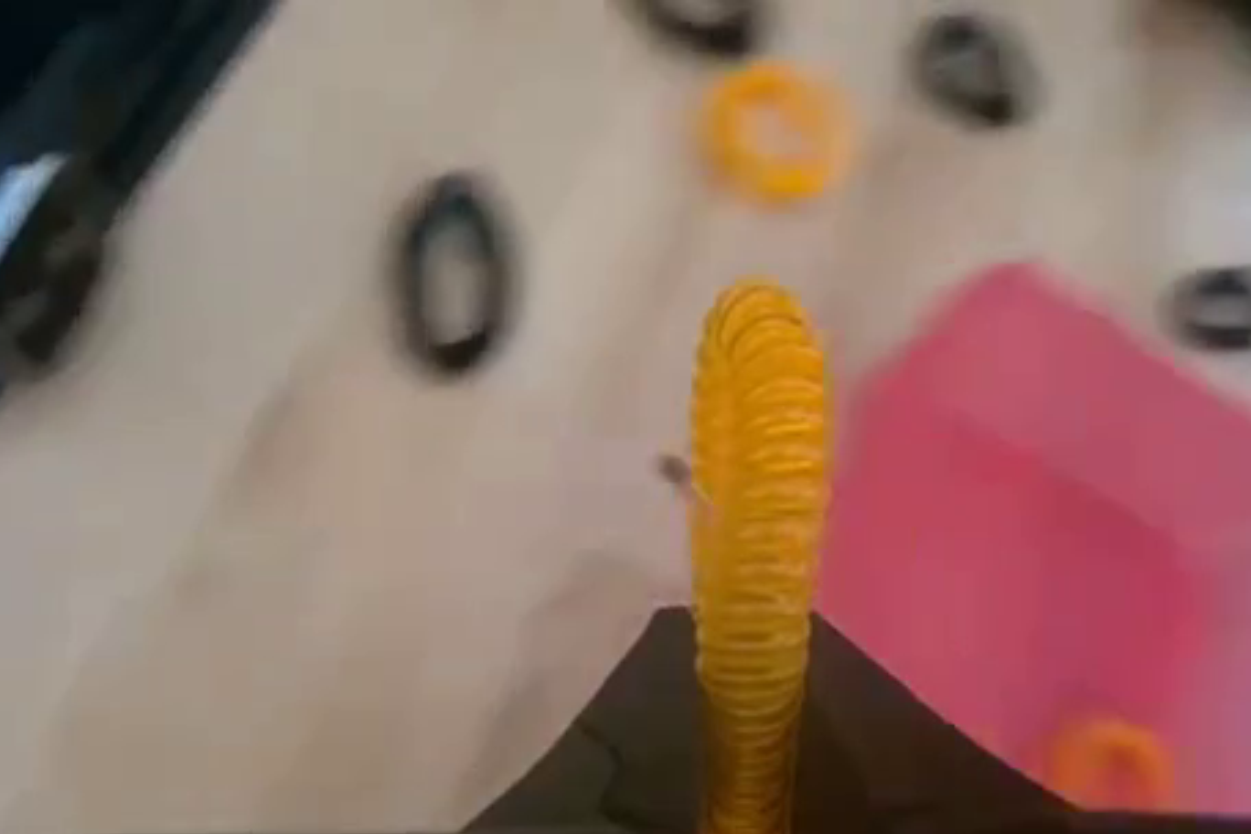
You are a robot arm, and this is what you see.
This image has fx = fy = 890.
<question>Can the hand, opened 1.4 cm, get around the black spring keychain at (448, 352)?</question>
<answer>no</answer>
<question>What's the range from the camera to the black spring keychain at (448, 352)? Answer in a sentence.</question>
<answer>In this image, the depth of the black spring keychain at (448, 352) is roughly 26 cm.</answer>
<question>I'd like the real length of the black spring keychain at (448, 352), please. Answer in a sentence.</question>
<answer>Along its longest axis, the black spring keychain at (448, 352) measures 6 cm.</answer>
